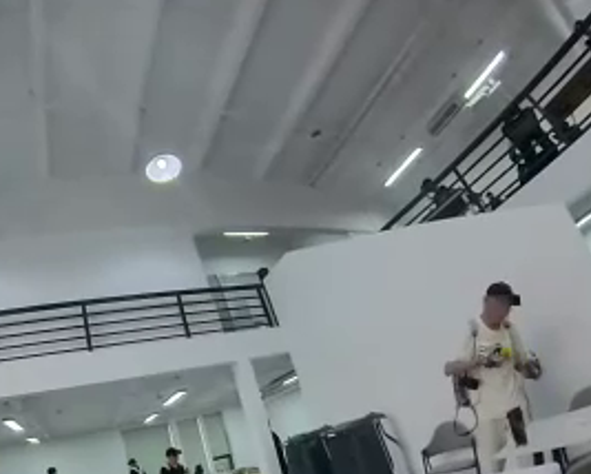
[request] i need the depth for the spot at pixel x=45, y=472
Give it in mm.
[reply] Looks like 3936 millimeters.
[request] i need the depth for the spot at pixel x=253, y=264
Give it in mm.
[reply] Looks like 6621 millimeters.
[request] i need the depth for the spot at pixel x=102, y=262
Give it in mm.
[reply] Looks like 4664 millimeters.
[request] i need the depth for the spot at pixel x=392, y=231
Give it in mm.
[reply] Looks like 4127 millimeters.
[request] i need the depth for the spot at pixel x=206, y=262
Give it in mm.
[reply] Looks like 6065 millimeters.
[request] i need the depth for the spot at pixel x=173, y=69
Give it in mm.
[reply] Looks like 4728 millimeters.
